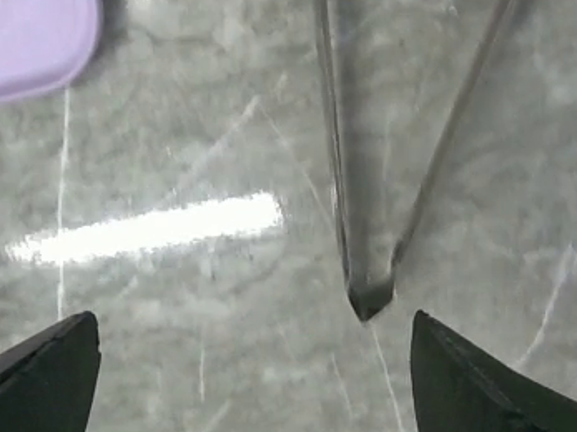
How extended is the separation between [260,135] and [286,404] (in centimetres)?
13.9

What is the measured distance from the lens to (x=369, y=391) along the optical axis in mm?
320

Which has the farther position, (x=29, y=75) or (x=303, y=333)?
(x=303, y=333)

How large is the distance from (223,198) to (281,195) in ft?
0.087

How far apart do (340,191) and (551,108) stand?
3.59 inches

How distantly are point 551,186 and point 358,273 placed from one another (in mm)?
90

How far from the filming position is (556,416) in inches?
3.45

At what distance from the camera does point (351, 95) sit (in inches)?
10.74

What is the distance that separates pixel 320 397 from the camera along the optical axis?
0.324 meters

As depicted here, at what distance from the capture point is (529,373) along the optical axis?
30.5 centimetres

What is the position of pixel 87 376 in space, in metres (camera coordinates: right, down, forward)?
(-0.044, 0.035, 0.141)

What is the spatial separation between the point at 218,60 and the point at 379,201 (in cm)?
9.1

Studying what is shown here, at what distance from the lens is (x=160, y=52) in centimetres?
27.7

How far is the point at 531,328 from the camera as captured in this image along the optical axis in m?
0.297

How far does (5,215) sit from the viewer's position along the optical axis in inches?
12.29

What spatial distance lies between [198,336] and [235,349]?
1.9 cm

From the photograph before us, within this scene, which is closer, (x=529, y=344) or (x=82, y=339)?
(x=82, y=339)

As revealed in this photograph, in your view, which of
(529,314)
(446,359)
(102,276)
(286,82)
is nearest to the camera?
(446,359)

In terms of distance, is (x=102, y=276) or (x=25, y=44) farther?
(x=102, y=276)

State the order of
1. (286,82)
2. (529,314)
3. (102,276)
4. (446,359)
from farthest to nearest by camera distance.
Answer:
(102,276)
(529,314)
(286,82)
(446,359)

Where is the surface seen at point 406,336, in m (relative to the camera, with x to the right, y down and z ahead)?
(0.055, 0.057, 0.307)

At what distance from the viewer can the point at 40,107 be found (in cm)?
29.2

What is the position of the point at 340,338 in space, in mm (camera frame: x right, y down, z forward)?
(25, 59, 312)
